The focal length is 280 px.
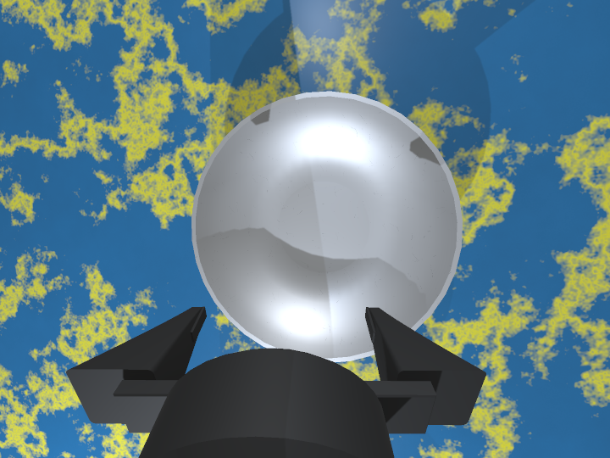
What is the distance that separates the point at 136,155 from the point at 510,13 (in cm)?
29.8

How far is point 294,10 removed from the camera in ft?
0.700

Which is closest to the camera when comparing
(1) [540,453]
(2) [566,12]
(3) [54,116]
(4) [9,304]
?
(2) [566,12]

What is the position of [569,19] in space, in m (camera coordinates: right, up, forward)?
(0.174, 0.137, 0.187)

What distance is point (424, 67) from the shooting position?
0.203m

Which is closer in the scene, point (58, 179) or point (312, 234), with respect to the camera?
point (312, 234)

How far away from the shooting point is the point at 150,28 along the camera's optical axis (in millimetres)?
232

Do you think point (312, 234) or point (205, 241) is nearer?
point (205, 241)

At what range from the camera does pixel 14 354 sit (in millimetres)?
280

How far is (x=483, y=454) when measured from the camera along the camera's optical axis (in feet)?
0.713

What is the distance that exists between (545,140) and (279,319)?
0.223 metres

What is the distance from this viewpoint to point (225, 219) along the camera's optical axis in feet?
0.693

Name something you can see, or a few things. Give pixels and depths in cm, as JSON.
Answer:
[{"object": "bowl", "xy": [325, 223], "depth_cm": 21.8}]

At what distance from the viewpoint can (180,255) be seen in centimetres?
24.4

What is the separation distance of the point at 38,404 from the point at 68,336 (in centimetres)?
8.2

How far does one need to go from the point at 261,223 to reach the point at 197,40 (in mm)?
154

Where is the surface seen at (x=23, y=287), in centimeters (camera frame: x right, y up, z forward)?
(-26.9, -5.5, 27.2)

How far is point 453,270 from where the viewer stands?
0.557 ft
